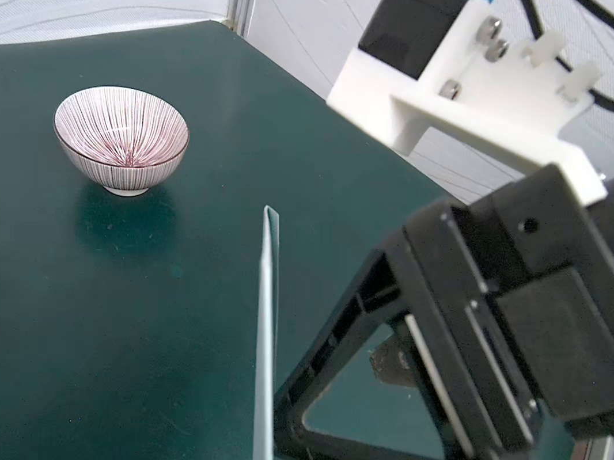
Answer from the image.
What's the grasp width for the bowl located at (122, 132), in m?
0.112

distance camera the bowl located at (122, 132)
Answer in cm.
38.1

